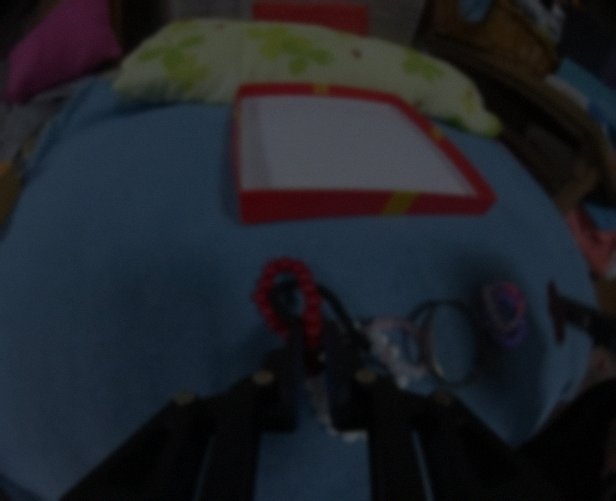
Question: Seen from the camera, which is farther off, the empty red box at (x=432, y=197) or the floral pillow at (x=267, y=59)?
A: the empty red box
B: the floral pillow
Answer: B

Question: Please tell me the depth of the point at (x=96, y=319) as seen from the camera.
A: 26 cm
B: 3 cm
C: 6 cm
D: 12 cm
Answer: D

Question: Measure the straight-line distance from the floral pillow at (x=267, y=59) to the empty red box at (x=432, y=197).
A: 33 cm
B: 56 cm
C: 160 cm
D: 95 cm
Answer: A

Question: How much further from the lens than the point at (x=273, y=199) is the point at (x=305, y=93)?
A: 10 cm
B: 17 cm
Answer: B

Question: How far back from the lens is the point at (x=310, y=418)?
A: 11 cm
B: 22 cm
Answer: A

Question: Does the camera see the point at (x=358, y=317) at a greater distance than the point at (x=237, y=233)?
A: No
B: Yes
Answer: A

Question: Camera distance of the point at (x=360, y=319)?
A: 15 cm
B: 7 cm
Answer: A

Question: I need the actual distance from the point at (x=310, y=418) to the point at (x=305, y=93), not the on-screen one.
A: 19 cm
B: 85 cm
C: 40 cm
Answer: C

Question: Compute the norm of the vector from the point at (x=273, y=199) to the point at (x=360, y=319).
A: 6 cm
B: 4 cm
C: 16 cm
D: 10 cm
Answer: D

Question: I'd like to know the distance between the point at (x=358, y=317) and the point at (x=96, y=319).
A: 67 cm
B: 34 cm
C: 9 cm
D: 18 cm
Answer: D

